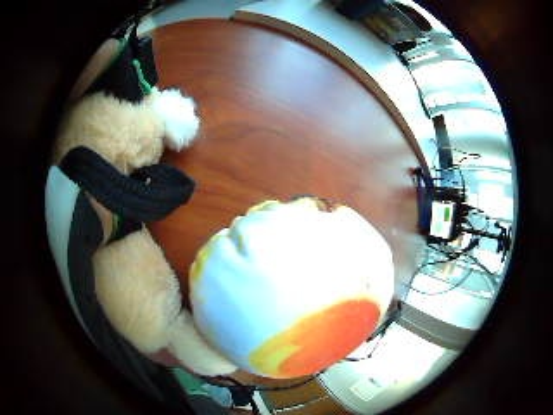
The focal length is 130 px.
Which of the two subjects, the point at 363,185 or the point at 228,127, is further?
the point at 363,185

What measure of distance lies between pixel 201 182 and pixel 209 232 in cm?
3.3

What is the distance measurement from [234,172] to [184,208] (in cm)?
4.0

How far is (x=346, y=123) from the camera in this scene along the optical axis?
0.11m

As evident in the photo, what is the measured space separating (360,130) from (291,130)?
8.1 centimetres

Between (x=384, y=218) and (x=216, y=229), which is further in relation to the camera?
(x=384, y=218)

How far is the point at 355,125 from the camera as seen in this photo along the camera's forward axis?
4.30 inches

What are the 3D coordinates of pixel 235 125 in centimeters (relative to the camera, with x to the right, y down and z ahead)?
(-3.0, -4.9, 7.6)

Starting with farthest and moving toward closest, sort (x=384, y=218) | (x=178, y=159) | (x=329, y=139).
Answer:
(x=384, y=218)
(x=329, y=139)
(x=178, y=159)

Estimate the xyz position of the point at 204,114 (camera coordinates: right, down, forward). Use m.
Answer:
(-0.051, -0.057, 0.069)

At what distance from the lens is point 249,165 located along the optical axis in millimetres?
83

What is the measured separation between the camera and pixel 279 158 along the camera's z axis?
8.8cm

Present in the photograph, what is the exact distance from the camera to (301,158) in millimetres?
94

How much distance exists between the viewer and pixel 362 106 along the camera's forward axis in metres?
0.11

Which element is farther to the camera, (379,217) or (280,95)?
(379,217)

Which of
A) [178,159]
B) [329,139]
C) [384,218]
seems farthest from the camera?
[384,218]

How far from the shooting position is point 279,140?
0.09 m

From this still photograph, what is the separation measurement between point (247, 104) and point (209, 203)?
0.238 ft

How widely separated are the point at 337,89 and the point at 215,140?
0.13 m

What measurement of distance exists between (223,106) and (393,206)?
222mm

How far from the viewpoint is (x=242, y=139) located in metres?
0.08

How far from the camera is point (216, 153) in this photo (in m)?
0.07

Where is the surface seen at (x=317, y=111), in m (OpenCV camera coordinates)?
(0.031, -0.075, 0.095)
